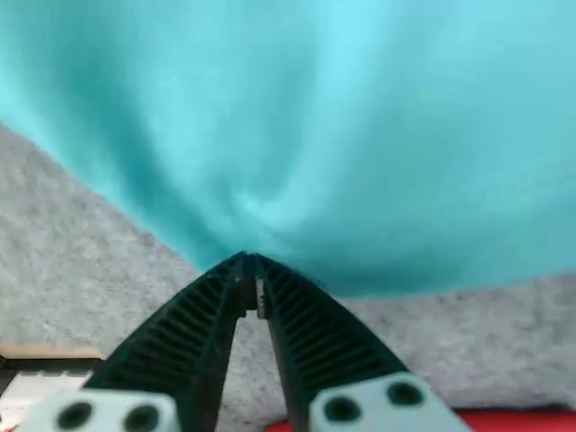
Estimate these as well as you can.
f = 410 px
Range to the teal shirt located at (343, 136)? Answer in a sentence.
From where the picture was taken, the teal shirt located at (343, 136) is about 0.103 m away.
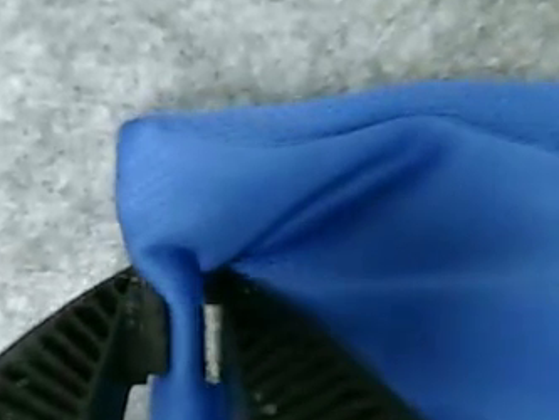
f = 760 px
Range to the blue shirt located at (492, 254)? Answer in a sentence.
From where the picture was taken, the blue shirt located at (492, 254) is about 0.125 m away.
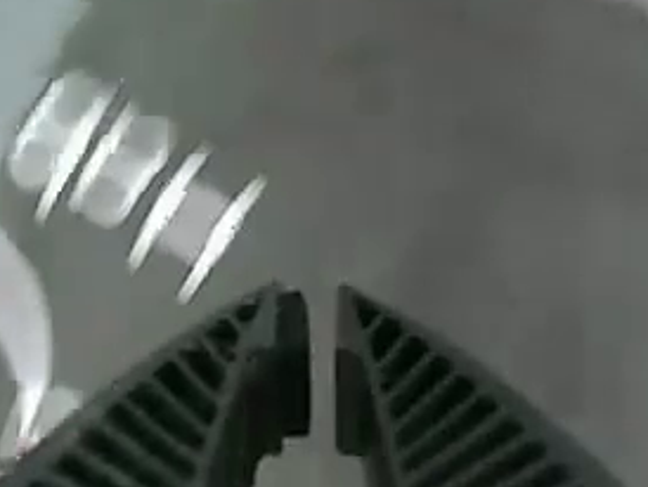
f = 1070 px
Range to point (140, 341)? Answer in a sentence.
From where the picture was taken, point (140, 341) is about 0.255 m away.
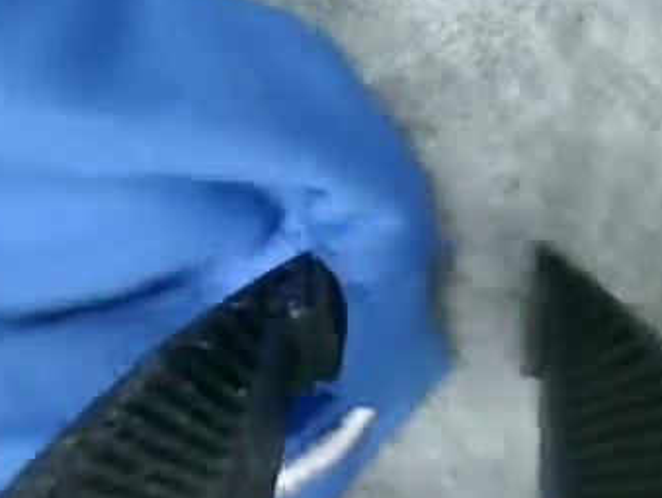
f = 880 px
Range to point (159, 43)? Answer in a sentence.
From where the picture was taken, point (159, 43) is about 0.105 m away.
